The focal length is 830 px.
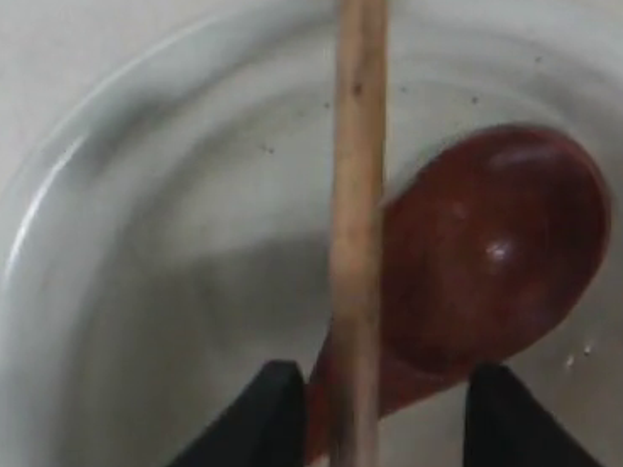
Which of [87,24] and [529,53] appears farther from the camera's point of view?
[87,24]

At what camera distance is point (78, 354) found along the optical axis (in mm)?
147

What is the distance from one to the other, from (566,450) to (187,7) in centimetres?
10.8

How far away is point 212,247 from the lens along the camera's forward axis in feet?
0.562

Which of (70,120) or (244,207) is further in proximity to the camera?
(244,207)

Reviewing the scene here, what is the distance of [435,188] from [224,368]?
6.4 cm

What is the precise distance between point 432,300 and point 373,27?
0.065 meters

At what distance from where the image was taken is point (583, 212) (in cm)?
14.8

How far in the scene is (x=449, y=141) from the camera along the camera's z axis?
0.159m

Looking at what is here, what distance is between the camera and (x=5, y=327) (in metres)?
0.133

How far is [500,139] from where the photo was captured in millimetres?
149

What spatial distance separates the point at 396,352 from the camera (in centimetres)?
15.2

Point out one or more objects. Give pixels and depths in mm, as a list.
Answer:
- spoon [500, 251]: 147 mm

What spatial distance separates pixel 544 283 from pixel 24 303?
89 millimetres

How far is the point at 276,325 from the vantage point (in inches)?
7.09

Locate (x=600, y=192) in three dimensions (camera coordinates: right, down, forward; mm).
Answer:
(52, -8, 148)

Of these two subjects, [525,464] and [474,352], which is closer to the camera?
[525,464]

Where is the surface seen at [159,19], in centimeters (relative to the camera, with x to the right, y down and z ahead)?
(-2.9, -4.1, 16.0)
